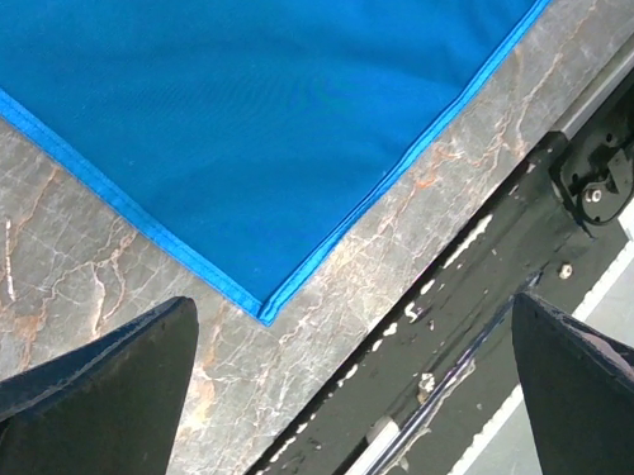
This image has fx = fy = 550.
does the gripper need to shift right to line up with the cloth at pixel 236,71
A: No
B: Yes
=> A: No
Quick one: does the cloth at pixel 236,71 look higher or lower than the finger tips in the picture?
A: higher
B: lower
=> A: higher
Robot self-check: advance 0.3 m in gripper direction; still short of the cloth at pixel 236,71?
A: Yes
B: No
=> B: No
